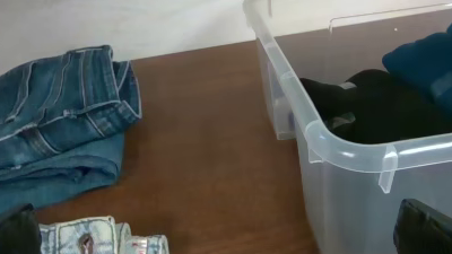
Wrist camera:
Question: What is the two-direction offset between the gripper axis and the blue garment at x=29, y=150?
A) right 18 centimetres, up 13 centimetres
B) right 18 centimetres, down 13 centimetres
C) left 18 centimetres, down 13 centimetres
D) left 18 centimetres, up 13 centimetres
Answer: C

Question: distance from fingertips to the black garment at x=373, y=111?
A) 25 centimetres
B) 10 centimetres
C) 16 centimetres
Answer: A

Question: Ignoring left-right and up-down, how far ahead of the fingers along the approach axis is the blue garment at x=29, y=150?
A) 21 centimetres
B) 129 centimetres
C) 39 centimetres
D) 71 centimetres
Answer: A

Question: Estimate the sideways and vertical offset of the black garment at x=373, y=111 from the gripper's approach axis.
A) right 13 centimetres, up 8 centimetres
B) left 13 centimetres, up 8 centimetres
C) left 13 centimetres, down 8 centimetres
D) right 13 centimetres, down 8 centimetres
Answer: D

